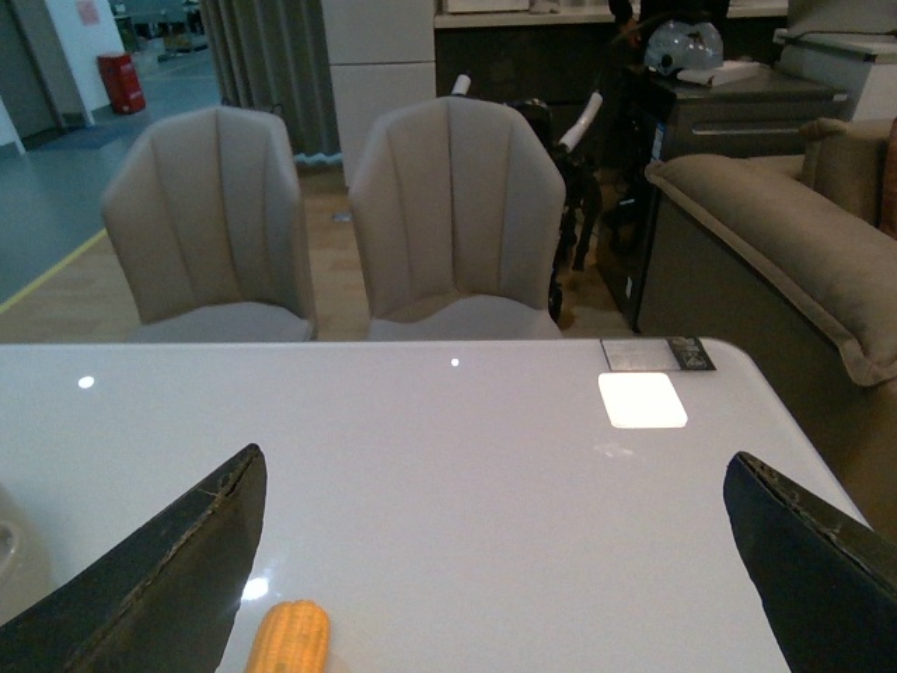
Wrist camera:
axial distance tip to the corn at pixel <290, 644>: 5.6 inches
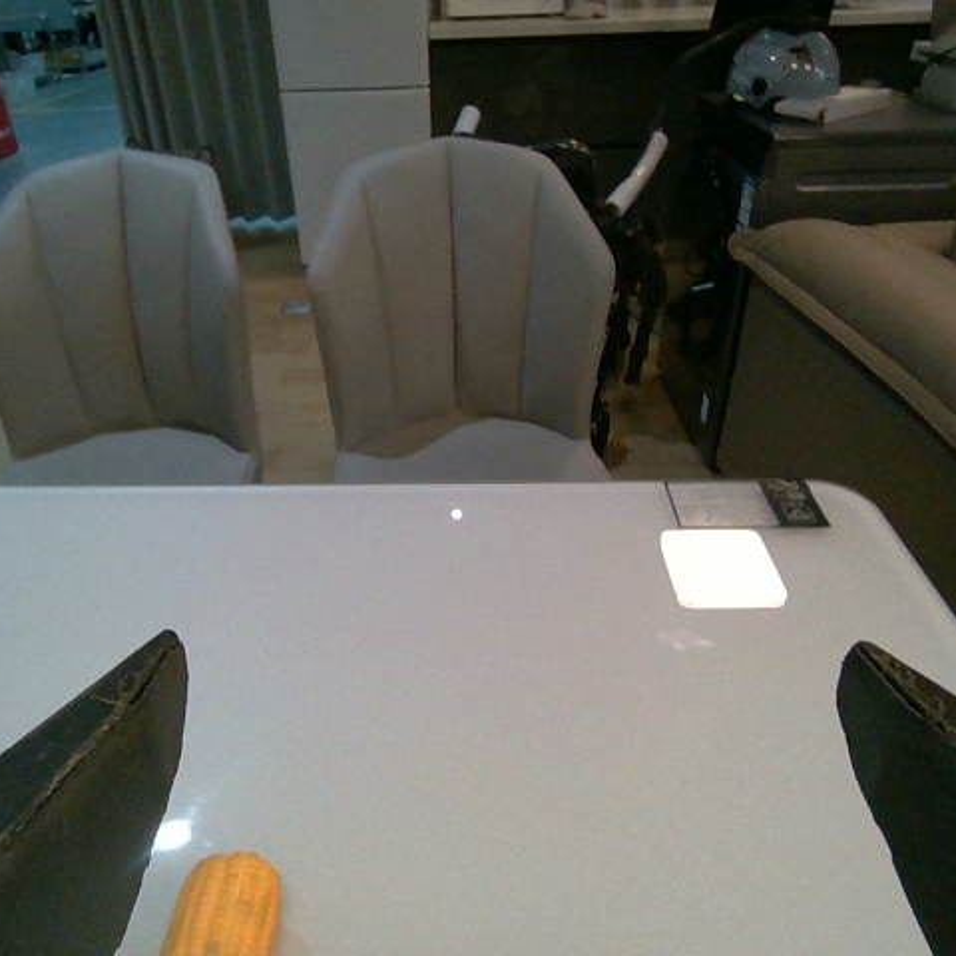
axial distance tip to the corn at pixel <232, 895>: 6.0 inches
